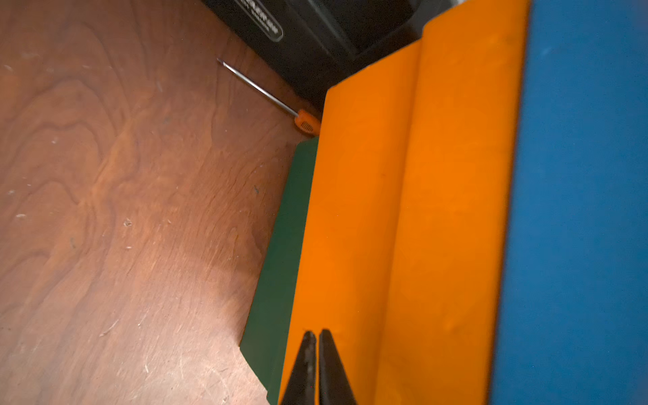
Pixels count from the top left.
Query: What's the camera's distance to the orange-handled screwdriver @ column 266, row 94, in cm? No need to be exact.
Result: 26 centimetres
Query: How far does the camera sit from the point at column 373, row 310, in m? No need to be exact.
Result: 0.11 metres
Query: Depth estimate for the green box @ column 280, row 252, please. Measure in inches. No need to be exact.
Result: 10 inches
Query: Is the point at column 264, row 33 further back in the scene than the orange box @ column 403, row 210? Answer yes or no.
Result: yes
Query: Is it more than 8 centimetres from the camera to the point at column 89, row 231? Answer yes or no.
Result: yes
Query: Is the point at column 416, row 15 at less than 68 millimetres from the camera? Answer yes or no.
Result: no
